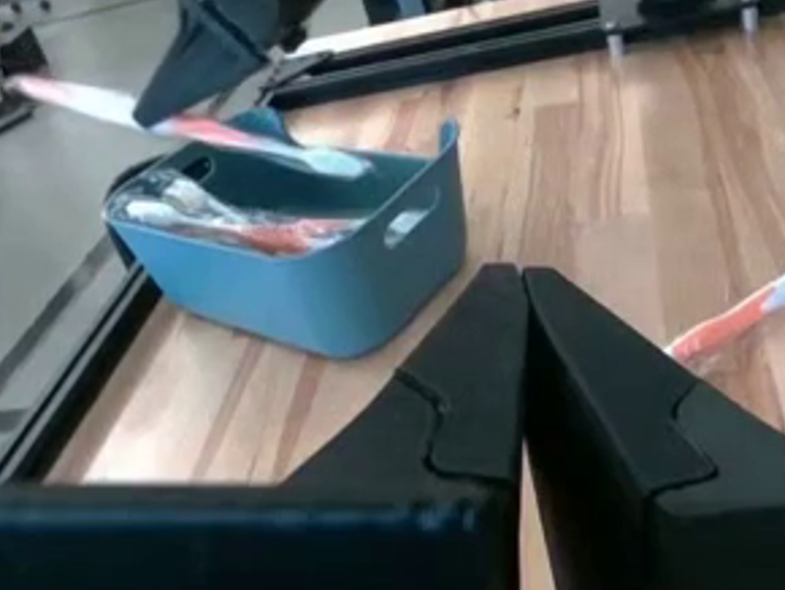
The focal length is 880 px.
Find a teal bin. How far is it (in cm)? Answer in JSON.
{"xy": [331, 301], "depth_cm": 44.3}
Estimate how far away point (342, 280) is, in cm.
43.7
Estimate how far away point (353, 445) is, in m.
0.06
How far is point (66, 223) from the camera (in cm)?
291.2
